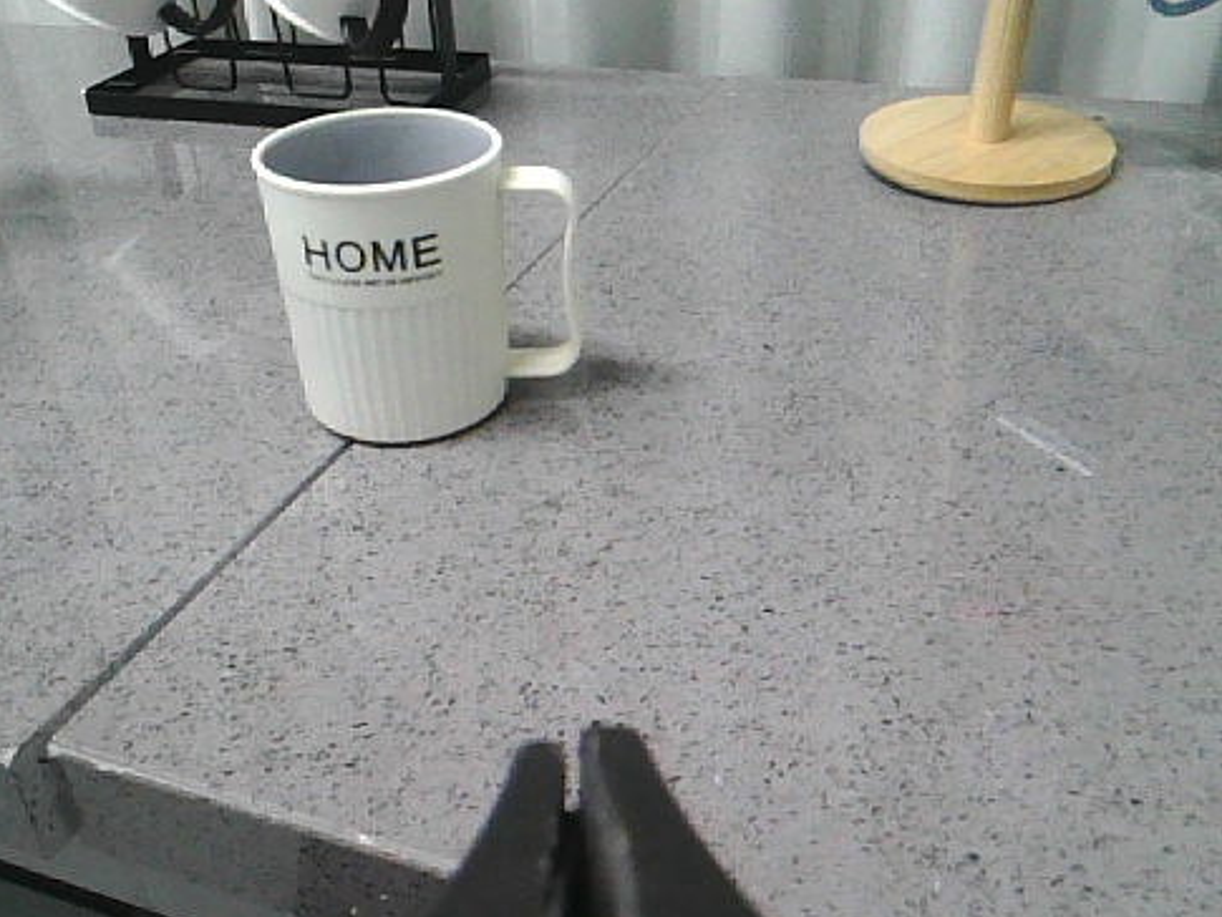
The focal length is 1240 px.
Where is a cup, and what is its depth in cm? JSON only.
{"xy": [381, 200], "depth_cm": 38.4}
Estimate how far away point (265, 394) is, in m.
0.47
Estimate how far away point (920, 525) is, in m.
0.39
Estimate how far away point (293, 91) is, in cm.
77.5
